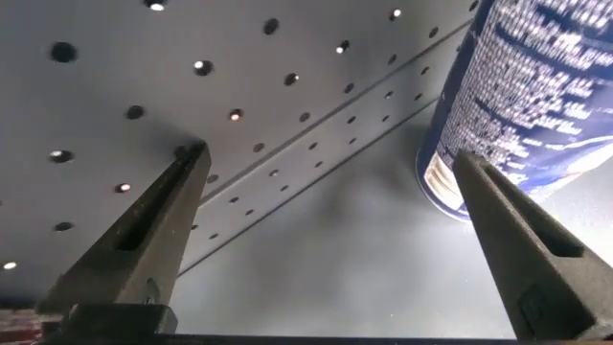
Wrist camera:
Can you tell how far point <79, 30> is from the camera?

0.071 m

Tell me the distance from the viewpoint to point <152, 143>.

0.107 m

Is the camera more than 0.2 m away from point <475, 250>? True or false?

false

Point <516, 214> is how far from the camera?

0.088 m

